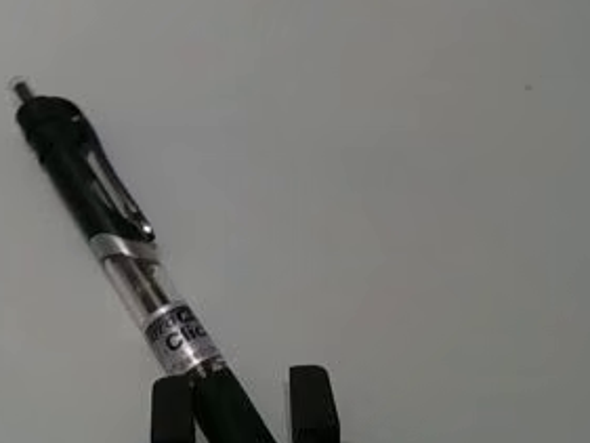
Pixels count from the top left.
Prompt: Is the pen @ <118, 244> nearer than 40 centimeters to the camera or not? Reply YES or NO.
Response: YES

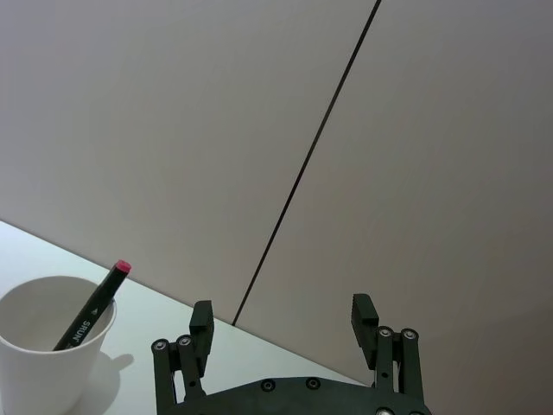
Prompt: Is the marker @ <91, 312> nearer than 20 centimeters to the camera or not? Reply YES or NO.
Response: NO

